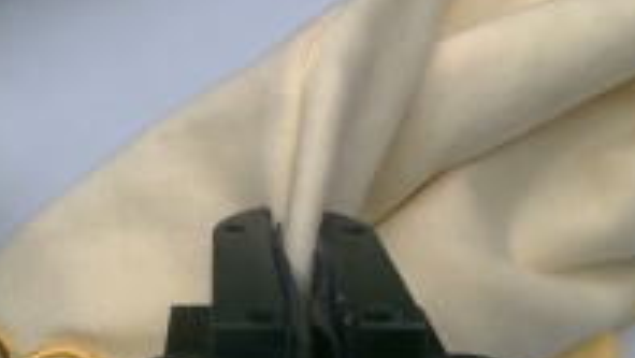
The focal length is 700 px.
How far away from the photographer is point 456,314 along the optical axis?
0.147 meters

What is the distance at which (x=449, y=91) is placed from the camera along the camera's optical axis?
0.467 feet

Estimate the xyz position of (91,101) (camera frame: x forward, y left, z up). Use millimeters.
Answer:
(247, 82, 28)

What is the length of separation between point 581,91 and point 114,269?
0.102m

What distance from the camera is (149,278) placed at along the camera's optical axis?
0.118m

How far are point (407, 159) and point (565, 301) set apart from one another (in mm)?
47

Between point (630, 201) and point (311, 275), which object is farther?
point (630, 201)

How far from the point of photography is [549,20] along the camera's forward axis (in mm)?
146

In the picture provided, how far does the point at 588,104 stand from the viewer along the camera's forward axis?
0.563 feet

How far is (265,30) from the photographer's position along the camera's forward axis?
277 mm

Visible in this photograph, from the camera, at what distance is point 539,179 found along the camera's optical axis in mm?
170

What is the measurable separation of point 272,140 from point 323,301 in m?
0.039

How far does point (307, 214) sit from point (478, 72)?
0.057 metres

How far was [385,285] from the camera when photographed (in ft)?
0.279

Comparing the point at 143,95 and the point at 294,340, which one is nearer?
the point at 294,340

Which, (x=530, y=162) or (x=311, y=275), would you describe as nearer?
(x=311, y=275)

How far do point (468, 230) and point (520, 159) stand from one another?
1.00 inches

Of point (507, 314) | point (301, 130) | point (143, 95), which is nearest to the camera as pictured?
point (301, 130)

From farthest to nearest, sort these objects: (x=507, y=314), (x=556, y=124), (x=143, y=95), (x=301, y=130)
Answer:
(x=143, y=95)
(x=556, y=124)
(x=507, y=314)
(x=301, y=130)

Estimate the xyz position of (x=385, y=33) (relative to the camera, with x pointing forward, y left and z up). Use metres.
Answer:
(0.131, -0.012, 0.026)

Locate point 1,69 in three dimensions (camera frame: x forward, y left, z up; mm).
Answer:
(260, 121, 42)

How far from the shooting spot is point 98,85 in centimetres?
25.3
